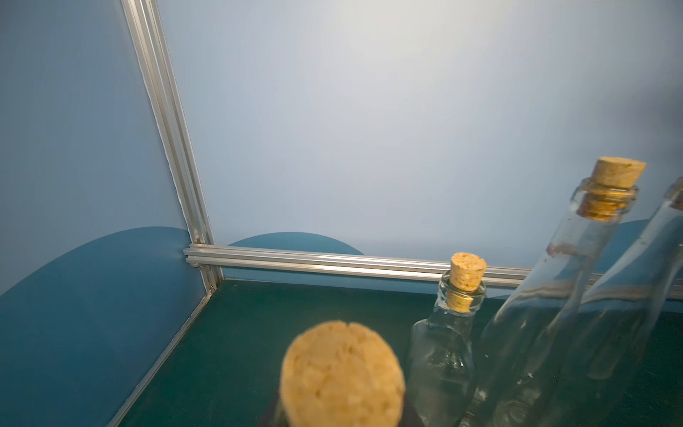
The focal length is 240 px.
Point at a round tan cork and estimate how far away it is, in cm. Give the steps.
Pixel: (468, 265)
Opposite edges: (460, 289), (471, 254)
Apparent span = sqrt((471 - 460)^2 + (289 - 254)^2) = 37 px
True span ≈ 2.5 cm
Distance = focal length * true span / apparent span = 240 * 2.5 / 37 = 16.2 cm
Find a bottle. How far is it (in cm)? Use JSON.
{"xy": [520, 347], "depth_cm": 20.0}
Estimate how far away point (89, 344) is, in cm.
32.5
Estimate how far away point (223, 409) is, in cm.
33.1
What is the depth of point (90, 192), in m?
0.319
